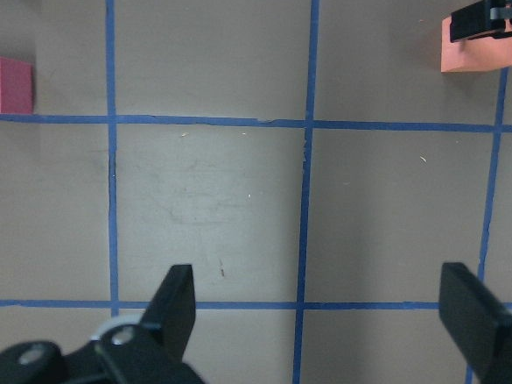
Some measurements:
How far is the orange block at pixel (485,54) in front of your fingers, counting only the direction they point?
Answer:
About 31.7 centimeters
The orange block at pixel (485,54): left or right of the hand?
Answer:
Right
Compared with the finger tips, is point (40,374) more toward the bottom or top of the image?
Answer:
Bottom
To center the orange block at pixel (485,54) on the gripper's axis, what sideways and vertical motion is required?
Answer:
19.6 centimeters right, 10.4 centimeters up
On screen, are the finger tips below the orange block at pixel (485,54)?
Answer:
Yes
